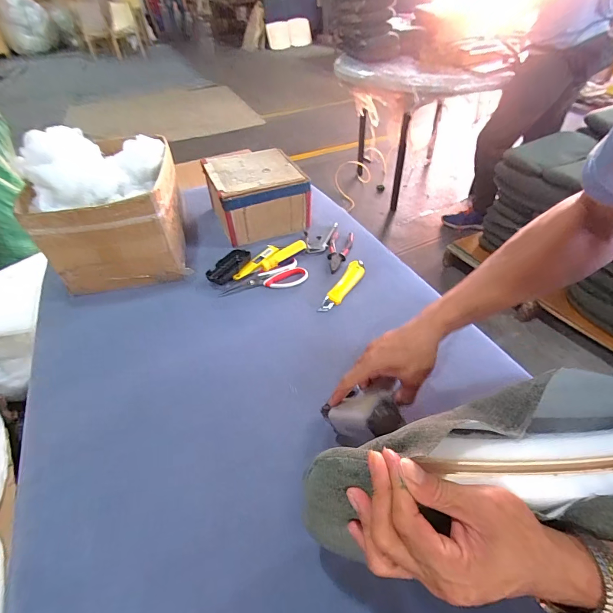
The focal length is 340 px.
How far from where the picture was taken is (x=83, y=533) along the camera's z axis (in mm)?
399

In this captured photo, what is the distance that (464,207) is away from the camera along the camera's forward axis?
2.36 m

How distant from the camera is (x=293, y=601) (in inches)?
13.92

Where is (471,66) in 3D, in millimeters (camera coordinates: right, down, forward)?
(807, -1167, 1749)

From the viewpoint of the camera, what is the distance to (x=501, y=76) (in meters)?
1.75

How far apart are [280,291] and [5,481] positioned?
1.11 metres

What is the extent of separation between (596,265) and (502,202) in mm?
1569

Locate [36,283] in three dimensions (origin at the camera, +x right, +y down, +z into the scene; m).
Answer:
(-1.199, -0.098, 1.507)

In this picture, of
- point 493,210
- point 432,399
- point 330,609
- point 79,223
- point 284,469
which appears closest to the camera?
point 330,609

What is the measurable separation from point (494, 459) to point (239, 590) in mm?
309

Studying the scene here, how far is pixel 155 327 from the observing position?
0.65 metres

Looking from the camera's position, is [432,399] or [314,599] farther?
[432,399]

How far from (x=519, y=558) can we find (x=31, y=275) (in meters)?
1.90

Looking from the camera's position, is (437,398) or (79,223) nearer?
(437,398)

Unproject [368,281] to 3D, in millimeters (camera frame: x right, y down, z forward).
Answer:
(129, -51, 723)

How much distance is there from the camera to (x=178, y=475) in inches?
17.44

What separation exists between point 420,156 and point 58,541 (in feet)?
7.91

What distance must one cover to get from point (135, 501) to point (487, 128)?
7.715 ft

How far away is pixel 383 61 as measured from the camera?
1.96 m

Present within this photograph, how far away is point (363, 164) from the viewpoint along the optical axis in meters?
2.73

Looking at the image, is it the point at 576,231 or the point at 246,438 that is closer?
the point at 576,231

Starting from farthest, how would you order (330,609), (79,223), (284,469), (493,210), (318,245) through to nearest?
(493,210) → (318,245) → (79,223) → (284,469) → (330,609)

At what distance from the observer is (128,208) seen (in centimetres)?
61.3
